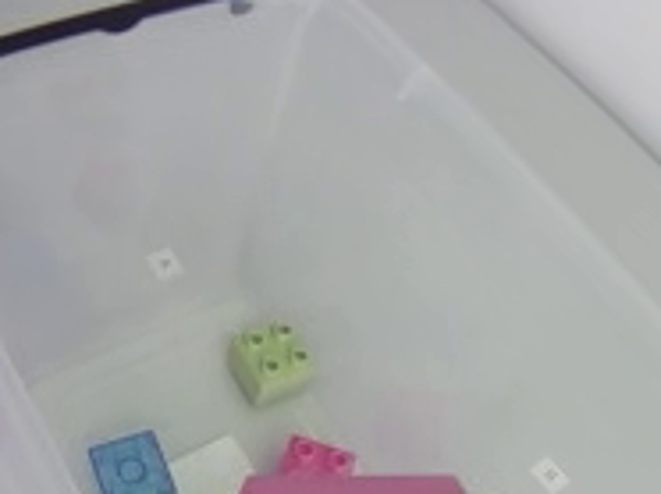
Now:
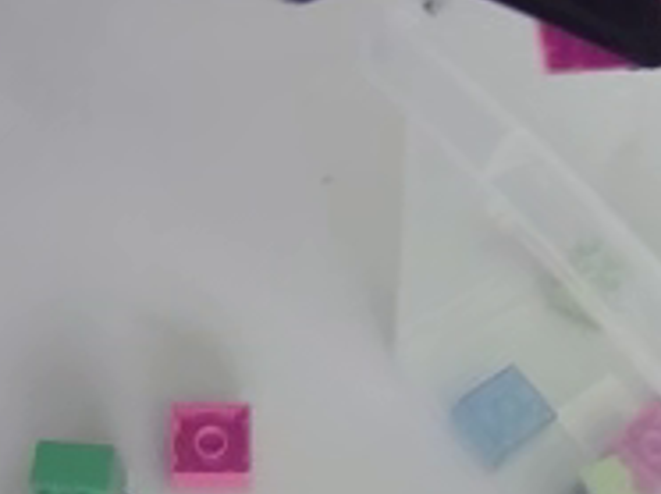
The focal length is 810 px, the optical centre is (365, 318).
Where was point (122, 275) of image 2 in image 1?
out of view
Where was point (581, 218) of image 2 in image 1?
out of view
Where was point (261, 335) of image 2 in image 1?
out of view
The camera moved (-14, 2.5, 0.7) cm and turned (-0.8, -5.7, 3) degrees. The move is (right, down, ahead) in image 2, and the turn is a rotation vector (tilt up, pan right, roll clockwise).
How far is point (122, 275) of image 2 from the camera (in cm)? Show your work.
Match in image 1: out of view, so can't triangulate
Depth ≈ 37.6 cm
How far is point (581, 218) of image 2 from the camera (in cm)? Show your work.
Match in image 1: out of view, so can't triangulate
Depth ≈ 19.1 cm
